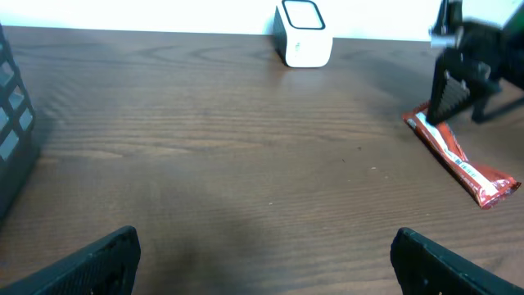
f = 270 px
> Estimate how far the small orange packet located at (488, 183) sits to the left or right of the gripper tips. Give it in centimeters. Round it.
right 26 cm
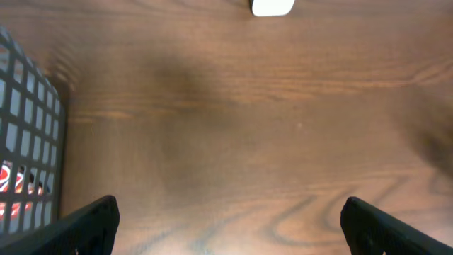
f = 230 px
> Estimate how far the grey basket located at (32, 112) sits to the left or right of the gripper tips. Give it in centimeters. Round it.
left 22 cm
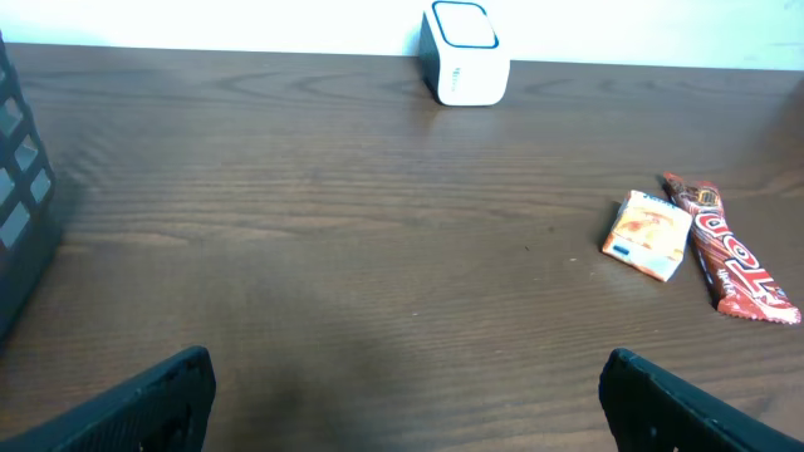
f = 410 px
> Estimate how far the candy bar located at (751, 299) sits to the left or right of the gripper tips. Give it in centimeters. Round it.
right 26 cm
